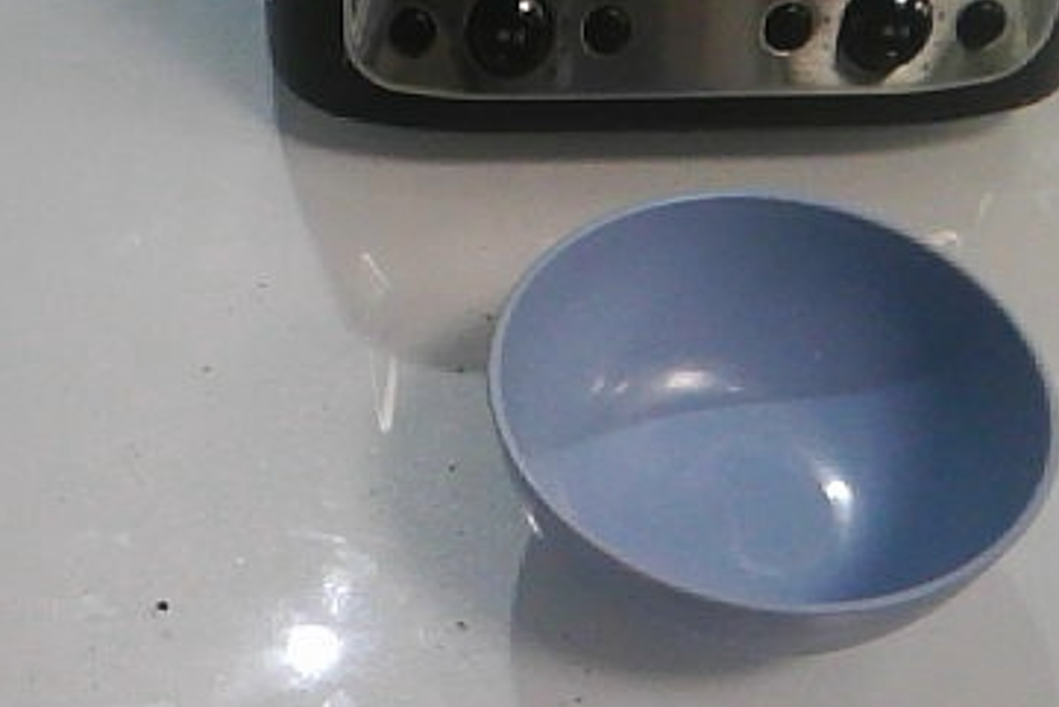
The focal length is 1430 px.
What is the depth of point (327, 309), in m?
0.441
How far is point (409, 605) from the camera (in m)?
0.376
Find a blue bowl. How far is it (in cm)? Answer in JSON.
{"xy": [784, 426], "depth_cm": 40.4}
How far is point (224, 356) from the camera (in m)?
0.430
